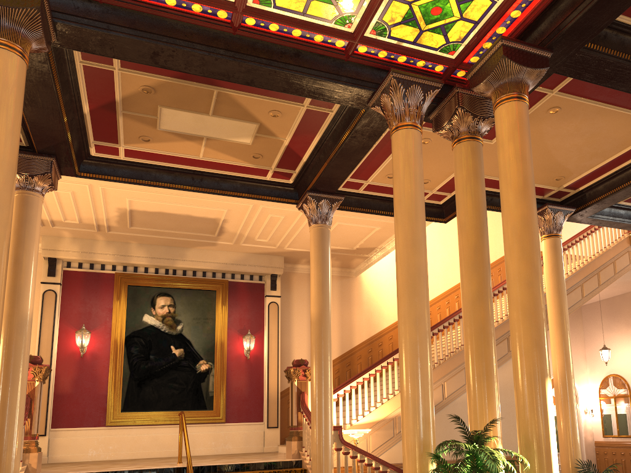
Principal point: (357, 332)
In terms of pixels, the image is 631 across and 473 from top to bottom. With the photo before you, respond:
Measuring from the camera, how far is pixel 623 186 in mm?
9153

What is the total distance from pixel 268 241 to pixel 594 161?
6.95 m

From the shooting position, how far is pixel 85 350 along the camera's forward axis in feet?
38.4

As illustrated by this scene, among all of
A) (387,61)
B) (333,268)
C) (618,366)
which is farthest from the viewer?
(618,366)

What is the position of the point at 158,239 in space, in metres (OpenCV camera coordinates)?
(-4.48, -2.05, 11.95)

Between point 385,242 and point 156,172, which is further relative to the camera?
point 385,242

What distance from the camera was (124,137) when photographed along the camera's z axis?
757cm

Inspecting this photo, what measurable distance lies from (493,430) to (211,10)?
5.20m

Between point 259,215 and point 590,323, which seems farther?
point 590,323

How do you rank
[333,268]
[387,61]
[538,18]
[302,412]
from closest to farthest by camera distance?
[538,18] < [387,61] < [302,412] < [333,268]

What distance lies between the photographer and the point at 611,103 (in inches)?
283

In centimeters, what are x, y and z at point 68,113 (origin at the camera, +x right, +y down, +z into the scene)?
(-364, -272, 667)

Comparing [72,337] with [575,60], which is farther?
[72,337]

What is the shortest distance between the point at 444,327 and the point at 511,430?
2633 millimetres

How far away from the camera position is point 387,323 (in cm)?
1489

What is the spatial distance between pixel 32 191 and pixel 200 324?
5692 mm

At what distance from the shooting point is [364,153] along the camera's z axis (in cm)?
766

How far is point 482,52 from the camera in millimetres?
6064

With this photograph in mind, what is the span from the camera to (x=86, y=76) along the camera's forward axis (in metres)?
6.27

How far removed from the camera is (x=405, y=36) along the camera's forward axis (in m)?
5.77

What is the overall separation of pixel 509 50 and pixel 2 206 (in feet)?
16.1

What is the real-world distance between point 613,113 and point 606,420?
1155cm

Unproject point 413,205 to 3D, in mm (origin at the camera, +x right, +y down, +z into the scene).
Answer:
(586, -1381, 5846)
